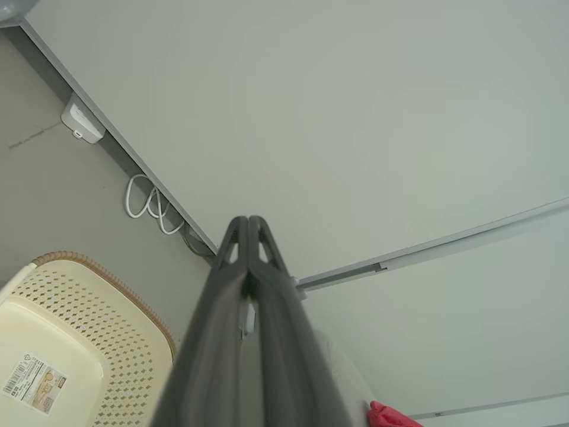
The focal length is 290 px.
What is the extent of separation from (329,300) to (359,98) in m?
0.667

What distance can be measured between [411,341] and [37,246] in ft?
3.921

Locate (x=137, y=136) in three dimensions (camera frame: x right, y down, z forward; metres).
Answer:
(-0.346, -0.182, 0.639)

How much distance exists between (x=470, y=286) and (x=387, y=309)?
0.257m

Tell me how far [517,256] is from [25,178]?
1204 millimetres

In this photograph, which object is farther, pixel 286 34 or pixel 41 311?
pixel 286 34

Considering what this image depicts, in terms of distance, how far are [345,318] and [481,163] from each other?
2.143 ft

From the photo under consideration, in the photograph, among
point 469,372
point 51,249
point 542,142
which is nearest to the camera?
point 51,249

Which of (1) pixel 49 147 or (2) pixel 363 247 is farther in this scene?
(2) pixel 363 247

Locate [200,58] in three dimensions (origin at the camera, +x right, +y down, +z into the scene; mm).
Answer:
(-166, -308, 546)

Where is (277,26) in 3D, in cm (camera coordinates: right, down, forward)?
(-1.4, -34.5, 51.9)

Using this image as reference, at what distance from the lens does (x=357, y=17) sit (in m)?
0.516

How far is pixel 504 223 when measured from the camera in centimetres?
79.9

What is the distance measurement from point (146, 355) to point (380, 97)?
2.161 feet

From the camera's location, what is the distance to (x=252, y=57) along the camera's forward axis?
1.802 feet

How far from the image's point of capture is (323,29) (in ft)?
1.725

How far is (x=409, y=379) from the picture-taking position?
4.237 ft

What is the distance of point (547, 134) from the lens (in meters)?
0.652

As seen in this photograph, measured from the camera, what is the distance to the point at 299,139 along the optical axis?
0.654 metres

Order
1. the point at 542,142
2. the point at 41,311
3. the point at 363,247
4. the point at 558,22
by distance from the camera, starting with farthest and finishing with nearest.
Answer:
the point at 363,247
the point at 542,142
the point at 558,22
the point at 41,311

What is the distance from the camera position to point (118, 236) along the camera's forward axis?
2.064ft

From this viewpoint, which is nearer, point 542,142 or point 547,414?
point 542,142

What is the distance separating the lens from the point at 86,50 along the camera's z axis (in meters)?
0.524
